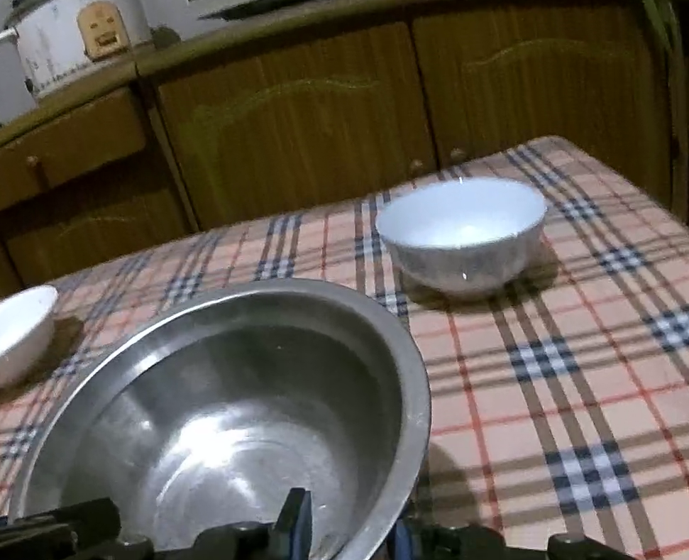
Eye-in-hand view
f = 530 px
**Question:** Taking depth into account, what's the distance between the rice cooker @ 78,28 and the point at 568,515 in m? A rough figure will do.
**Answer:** 0.99

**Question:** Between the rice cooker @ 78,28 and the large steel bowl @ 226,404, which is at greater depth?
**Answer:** rice cooker

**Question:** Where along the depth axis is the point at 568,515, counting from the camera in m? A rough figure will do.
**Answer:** 0.21

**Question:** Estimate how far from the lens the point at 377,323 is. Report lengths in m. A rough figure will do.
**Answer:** 0.18

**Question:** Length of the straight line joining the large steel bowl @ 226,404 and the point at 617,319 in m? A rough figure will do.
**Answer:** 0.26

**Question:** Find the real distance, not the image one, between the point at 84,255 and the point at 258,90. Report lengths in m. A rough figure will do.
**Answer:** 0.41

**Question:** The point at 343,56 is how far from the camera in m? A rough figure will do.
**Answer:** 0.67

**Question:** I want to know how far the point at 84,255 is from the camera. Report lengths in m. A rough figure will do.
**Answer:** 0.83

